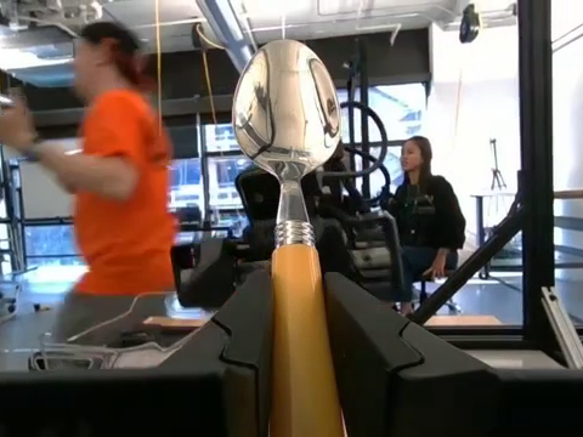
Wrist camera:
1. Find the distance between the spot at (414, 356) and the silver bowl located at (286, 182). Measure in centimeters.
Close to 7 centimeters.
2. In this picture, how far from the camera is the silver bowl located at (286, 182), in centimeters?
It's 12 centimeters away.
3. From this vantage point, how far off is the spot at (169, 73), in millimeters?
4493 millimeters from the camera.
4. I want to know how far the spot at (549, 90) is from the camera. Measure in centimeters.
The spot at (549, 90) sits about 64 centimeters away.
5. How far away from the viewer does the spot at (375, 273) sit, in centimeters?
Its depth is about 27 centimeters.
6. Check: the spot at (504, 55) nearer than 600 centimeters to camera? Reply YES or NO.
YES
